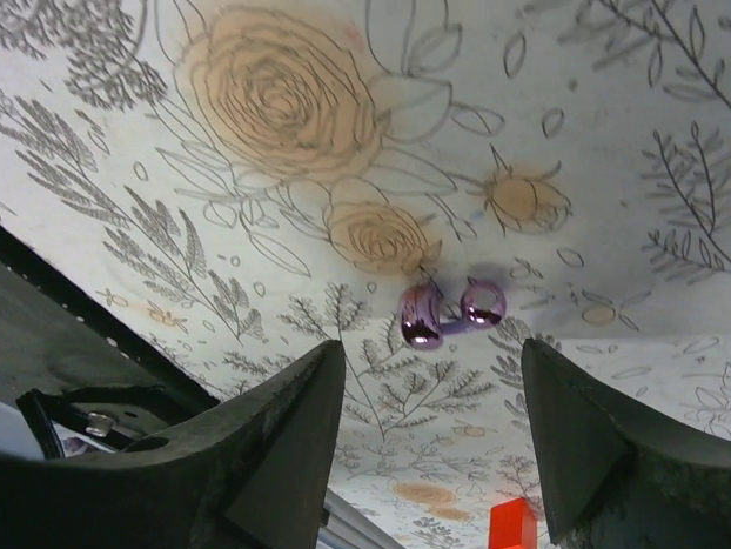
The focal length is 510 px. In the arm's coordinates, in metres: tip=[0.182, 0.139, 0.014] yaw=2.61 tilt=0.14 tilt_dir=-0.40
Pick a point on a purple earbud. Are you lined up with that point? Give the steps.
Purple earbud: pixel (483, 300)
Spot straight below the gripper: (436, 326)
Offset right in the picture: about 0.014 m
Offset up in the picture: about 0.018 m
Picture right, in the arm's axes = (cos(yaw), sin(yaw)) = (cos(2.61), sin(2.61)) = (-0.862, 0.507)
Picture up, in the arm's axes = (-sin(yaw), cos(yaw)) = (-0.507, -0.862)
Move = offset right * picture right + offset up * picture up = 0.014 * (-0.862, 0.507) + 0.018 * (-0.507, -0.862) = (-0.021, -0.008) m
Target = tip + move = (0.182, 0.139) + (-0.021, -0.008) = (0.161, 0.131) m
Length of the move = sqrt((-0.021)^2 + (-0.008)^2) = 0.022 m
Lined up (within 0.02 m)? 0.022 >= 0.02, so no
